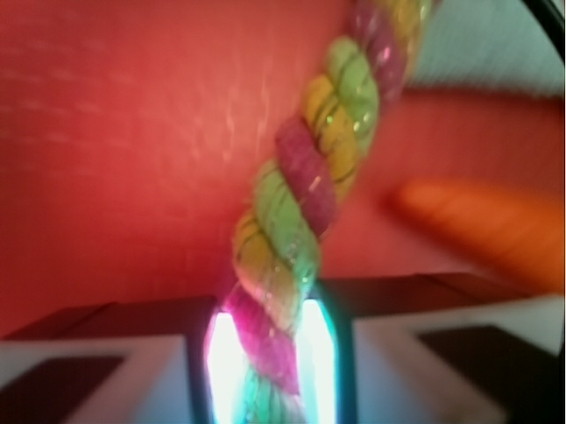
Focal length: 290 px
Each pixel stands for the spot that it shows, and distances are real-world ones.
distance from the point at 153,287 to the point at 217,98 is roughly 2.3 inches
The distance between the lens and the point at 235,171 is 3.4 inches.
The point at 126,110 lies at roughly 3.2 inches from the camera.
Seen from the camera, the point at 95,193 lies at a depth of 3.3 inches.
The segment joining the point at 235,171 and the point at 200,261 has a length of 1.1 inches.
